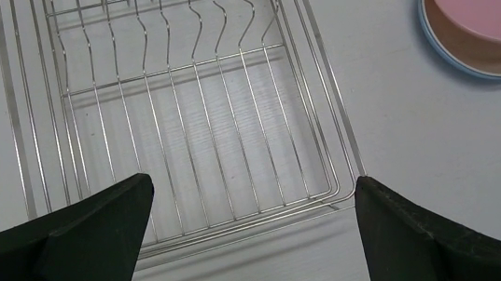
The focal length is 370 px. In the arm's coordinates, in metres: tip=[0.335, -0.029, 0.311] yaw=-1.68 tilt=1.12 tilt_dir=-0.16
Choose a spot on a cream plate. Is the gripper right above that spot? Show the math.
Cream plate: at (467, 46)
Spot straight below the gripper: (240, 213)
Error right in the image: about 0.293 m
Error up in the image: about 0.214 m
Image right, in the arm's axes = (cos(yaw), sin(yaw)) = (cos(-1.68), sin(-1.68)) = (-0.109, -0.994)
Image up, in the arm's axes = (-sin(yaw), cos(yaw)) = (0.994, -0.109)
Move = error right * image right + error up * image up = 0.293 * (-0.109, -0.994) + 0.214 * (0.994, -0.109) = (0.181, -0.315) m
Target = tip + move = (0.335, -0.029) + (0.181, -0.315) = (0.516, -0.344) m
Length of the move = sqrt(0.181^2 + (-0.315)^2) = 0.363 m
Lined up (within 0.02 m)? 0.363 >= 0.02, so no
